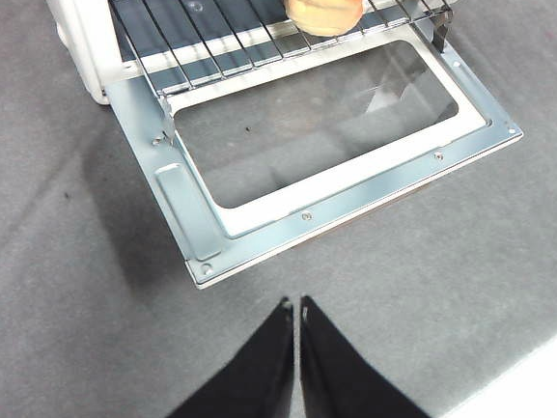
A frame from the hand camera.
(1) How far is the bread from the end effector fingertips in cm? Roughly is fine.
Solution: 26
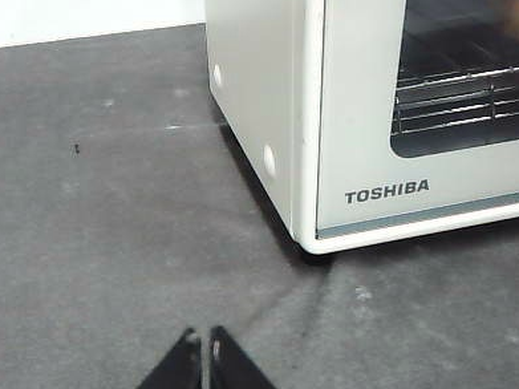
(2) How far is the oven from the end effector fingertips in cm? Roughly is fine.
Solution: 14
